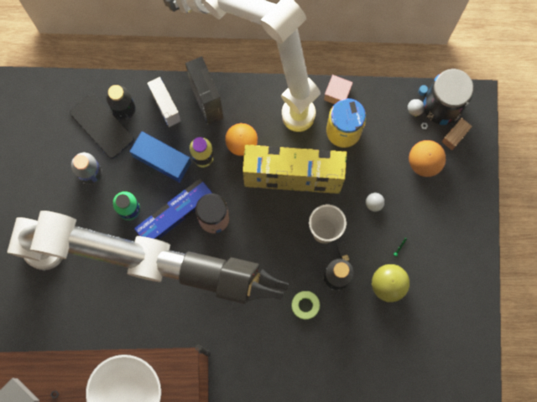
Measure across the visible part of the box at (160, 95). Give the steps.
Actual size ≈ 10.7 cm
Edge pixels: (153, 80), (175, 123)
Size in pixels = √((175 − 153)² + (123 − 80)²) = 48 px
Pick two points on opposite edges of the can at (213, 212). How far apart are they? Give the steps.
Actual size ≈ 6.4 cm
Edge pixels: (197, 218), (227, 208)
Size in pixels = √((227 − 197)² + (218 − 208)²) = 32 px
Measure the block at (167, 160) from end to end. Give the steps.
Actual size ≈ 12.4 cm
Edge pixels: (135, 143), (185, 170)
Size in pixels = √((185 − 135)² + (170 − 143)²) = 57 px
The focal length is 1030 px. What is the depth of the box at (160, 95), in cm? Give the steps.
Depth = focal length × actual size ÷ size in pixels = 1030 × 10.7 ÷ 48 = 229.6 cm
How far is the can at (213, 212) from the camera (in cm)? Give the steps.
Depth = focal length × actual size ÷ size in pixels = 1030 × 6.4 ÷ 32 = 206.0 cm
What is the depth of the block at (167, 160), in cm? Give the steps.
Depth = focal length × actual size ÷ size in pixels = 1030 × 12.4 ÷ 57 = 224.1 cm
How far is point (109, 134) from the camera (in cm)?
227.1
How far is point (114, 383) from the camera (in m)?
1.864
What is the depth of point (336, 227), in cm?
221.8
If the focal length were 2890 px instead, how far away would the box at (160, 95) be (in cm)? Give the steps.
Depth = focal length × actual size ÷ size in pixels = 2890 × 10.7 ÷ 48 = 644.2 cm
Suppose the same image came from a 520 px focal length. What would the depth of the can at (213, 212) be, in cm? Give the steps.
Depth = focal length × actual size ÷ size in pixels = 520 × 6.4 ÷ 32 = 104.0 cm
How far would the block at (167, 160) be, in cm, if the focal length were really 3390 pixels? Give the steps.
Depth = focal length × actual size ÷ size in pixels = 3390 × 12.4 ÷ 57 = 737.5 cm
